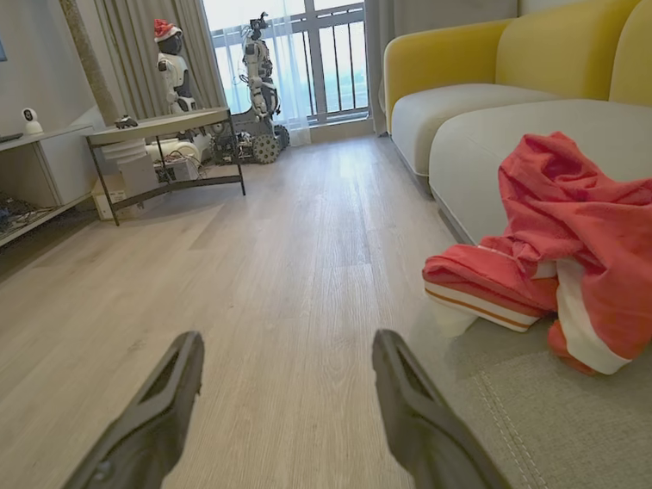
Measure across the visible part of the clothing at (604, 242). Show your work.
Physical size ≈ 14.6 cm
Edge pixels: (558, 356), (629, 181)
Apparent size = √((629 − 558)² + (356 − 181)²) = 189 px
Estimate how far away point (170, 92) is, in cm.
303.6
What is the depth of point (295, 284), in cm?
130.9
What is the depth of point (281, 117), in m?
3.56
